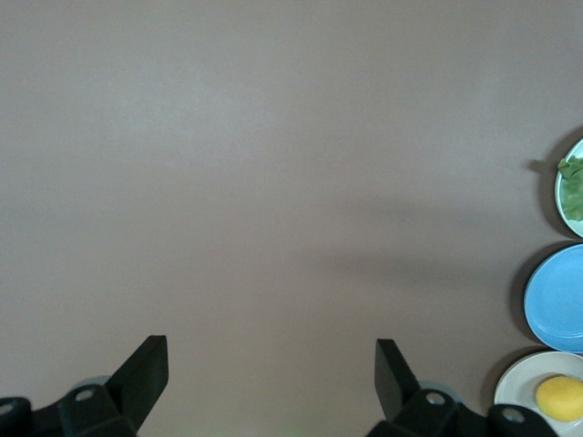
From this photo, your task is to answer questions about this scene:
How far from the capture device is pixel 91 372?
0.666m

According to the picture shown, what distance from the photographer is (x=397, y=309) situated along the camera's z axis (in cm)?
63.0

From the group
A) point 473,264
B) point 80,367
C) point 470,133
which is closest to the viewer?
point 470,133

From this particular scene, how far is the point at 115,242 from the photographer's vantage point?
61.7 centimetres

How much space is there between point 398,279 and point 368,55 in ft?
1.235

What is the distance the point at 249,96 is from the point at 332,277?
0.333m

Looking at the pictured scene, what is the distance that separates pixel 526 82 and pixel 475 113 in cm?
9.1

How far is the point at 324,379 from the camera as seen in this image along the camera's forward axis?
2.162 ft

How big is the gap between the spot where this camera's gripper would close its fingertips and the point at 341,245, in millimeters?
455

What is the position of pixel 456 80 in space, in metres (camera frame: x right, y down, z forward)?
(0.257, -0.225, 0.555)

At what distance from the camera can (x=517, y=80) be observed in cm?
55.3

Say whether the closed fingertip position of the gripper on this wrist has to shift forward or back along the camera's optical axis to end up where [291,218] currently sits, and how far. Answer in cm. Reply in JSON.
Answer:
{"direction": "forward", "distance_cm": 43.8}

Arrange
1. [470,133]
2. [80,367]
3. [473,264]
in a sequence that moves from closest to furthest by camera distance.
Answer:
[470,133]
[473,264]
[80,367]

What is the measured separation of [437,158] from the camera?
1.900 feet

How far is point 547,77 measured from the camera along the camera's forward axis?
0.552m

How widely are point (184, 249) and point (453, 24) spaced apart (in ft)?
1.864

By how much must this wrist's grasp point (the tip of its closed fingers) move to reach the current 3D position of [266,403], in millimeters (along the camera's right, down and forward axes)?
(-43, 285, 507)

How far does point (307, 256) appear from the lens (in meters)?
0.615

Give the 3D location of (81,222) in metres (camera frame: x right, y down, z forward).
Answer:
(-0.371, 0.000, 0.611)

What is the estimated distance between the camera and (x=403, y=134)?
0.573m

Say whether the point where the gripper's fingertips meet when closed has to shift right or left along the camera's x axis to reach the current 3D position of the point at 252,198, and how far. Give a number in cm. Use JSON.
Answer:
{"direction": "left", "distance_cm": 6.0}

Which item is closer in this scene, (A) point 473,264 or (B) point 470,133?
(B) point 470,133

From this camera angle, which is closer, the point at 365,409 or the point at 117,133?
the point at 117,133

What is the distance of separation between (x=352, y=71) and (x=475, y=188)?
279 mm

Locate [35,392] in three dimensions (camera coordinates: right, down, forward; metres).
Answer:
(-0.498, 0.329, 0.675)

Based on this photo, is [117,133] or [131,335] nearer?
[117,133]

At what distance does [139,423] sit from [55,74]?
2.071ft
